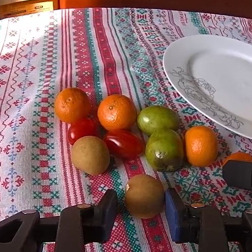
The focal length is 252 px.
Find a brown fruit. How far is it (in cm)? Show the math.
Location: (144, 196)
Edges: (143, 219), (145, 174)
Span in the image = √((145 - 143)² + (219 - 174)²) = 45 px
Physical span ≈ 2.9 cm
Depth = focal length · physical span / span in the image = 252 · 2.9 / 45 = 16.2 cm
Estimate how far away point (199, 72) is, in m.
0.285
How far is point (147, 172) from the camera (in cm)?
19.1
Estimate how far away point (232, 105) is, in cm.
25.3
